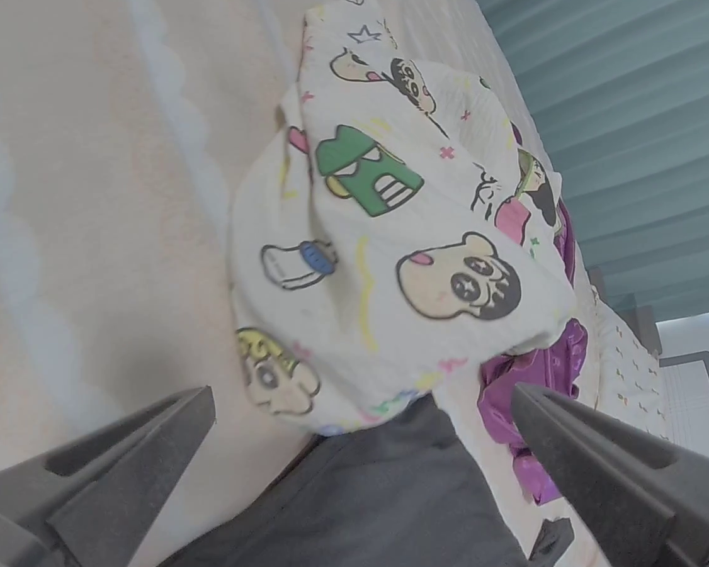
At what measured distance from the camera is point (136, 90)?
0.10m

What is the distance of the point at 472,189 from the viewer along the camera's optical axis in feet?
0.50

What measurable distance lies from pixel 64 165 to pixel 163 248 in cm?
4.7

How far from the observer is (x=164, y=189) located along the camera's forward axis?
0.11 m

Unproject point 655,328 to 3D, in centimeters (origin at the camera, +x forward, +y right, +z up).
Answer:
(118.4, 138.1, -26.1)

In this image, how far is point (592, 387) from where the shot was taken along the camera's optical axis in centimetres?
72.0

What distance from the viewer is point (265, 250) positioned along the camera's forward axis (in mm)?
121

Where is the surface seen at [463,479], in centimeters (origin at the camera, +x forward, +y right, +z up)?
(21.4, 7.7, -14.3)

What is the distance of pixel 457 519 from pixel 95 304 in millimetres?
250

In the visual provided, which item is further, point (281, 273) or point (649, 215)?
point (649, 215)

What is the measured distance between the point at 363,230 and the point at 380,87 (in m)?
0.09

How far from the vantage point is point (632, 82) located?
0.90m

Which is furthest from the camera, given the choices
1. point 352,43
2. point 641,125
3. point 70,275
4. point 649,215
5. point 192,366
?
point 649,215

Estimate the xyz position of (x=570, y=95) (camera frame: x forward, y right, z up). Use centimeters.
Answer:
(107.3, 92.0, 76.3)

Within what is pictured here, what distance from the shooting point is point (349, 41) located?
17.6 centimetres

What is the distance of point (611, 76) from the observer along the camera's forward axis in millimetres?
933

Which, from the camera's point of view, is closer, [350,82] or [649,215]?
[350,82]

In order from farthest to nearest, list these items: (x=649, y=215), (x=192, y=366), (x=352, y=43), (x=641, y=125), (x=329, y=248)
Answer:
(x=649, y=215), (x=641, y=125), (x=352, y=43), (x=329, y=248), (x=192, y=366)

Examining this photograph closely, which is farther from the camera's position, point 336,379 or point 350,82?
point 350,82

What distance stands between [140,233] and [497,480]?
339 millimetres

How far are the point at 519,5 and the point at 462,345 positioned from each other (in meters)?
1.60

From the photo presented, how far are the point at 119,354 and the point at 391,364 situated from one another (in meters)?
0.09

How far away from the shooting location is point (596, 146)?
1.11 meters
